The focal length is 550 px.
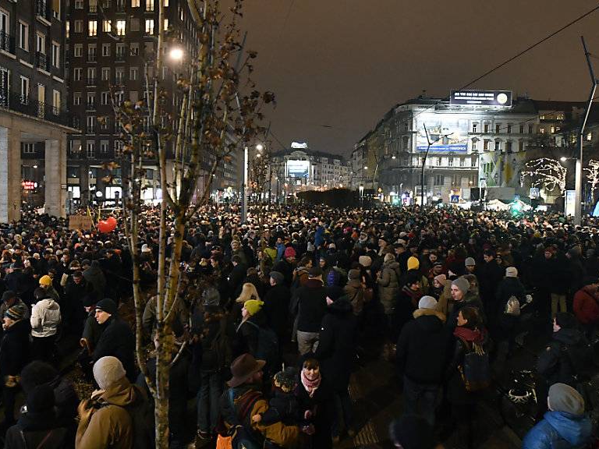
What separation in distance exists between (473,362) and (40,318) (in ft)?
19.2

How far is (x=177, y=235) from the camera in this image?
4.19 metres

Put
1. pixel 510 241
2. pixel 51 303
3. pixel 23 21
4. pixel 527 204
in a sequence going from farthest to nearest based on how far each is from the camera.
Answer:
pixel 527 204
pixel 23 21
pixel 510 241
pixel 51 303

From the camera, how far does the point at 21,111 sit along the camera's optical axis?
31.8 meters

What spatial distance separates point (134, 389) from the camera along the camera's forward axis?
432 cm

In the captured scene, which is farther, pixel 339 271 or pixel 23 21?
pixel 23 21

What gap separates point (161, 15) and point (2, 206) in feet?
100

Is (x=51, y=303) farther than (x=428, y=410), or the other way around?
(x=51, y=303)

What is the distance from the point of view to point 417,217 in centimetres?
3245

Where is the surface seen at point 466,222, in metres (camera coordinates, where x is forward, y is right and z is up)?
(28.47, 8.61, 0.10)

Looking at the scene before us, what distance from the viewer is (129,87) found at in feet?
228

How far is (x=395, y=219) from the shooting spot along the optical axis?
30.5 metres

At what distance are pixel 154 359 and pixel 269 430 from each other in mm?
2284

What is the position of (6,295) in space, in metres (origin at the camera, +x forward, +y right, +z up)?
(7.17, -3.83, -0.93)

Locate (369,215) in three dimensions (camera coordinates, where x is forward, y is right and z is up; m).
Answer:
(39.25, 4.98, 0.64)

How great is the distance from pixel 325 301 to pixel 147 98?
396 centimetres

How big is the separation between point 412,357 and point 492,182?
146 ft

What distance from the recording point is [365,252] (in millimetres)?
13924

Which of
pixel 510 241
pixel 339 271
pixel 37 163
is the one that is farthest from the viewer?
pixel 37 163

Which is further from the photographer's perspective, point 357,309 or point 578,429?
point 357,309

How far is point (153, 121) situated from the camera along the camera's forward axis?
4.42 meters

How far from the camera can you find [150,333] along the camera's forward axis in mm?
8378

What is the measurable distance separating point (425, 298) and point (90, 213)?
24.5 meters
